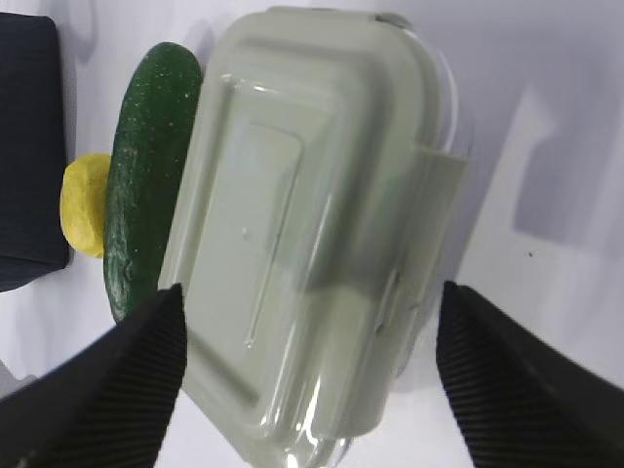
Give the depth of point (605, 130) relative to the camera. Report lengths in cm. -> 13.7 cm
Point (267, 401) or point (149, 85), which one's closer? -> point (267, 401)
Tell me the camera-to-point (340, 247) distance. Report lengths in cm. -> 13.0 cm
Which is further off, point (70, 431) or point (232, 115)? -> point (232, 115)
